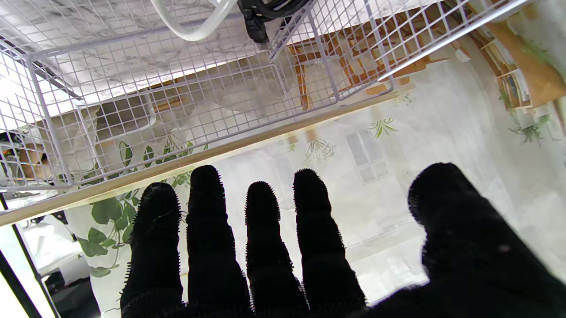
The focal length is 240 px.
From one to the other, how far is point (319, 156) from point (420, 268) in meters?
0.424

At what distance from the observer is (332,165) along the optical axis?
692 millimetres

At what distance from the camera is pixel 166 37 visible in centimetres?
33.0

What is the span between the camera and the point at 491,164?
28.76 inches

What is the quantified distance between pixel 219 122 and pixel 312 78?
0.304 metres

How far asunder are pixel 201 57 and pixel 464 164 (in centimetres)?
77.7

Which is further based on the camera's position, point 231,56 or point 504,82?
point 504,82

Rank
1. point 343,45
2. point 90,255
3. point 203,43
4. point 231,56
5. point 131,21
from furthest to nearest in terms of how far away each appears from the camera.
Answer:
point 343,45 → point 90,255 → point 231,56 → point 203,43 → point 131,21

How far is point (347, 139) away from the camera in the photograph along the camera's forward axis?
0.706 meters

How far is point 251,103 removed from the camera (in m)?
0.694

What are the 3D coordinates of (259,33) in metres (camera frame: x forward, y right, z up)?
(0.203, -0.014, 0.108)

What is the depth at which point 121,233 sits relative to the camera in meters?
0.645

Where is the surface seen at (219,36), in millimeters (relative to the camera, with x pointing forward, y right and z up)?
(380, -90, 197)

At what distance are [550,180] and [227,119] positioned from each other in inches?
41.11

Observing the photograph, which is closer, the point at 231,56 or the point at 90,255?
the point at 231,56

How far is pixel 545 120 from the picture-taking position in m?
0.791

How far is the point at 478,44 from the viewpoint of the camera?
0.809 m

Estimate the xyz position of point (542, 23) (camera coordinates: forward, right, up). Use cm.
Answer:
(86.9, 98.6, 51.4)

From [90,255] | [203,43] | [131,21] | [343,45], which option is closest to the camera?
[131,21]

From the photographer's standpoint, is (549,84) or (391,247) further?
(549,84)

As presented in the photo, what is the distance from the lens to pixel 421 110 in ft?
2.399

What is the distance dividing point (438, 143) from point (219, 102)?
2.160 feet

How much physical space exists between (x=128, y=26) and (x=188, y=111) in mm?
412
